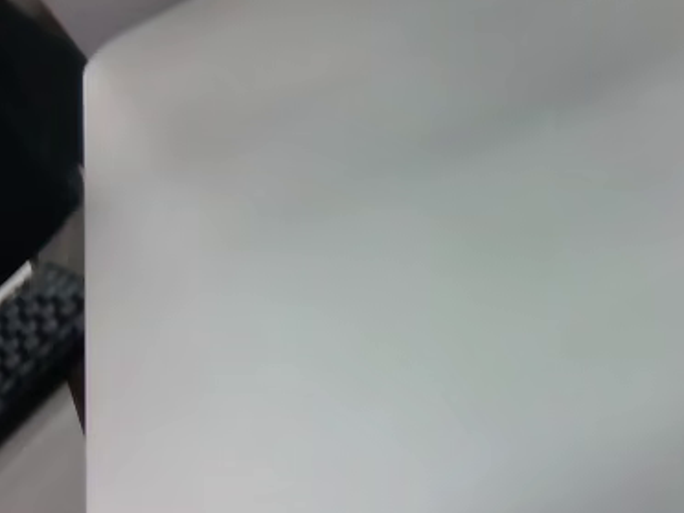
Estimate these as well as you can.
[request] Let me check the distance from the point at (227, 344) to the point at (0, 388).
Options: 408 mm | 206 mm
[reply] 408 mm
[request] distance from the point at (363, 230) to the point at (473, 296)?
Options: 116 mm | 79 mm
[reply] 79 mm
[request] Tell me by how much the point at (0, 388) is farther from the camera than the point at (227, 344).
Options: 770 mm | 352 mm
[reply] 352 mm
[request] Estimate the true distance between the point at (342, 383) and the point at (8, 364).
Options: 486 mm | 942 mm
[reply] 486 mm
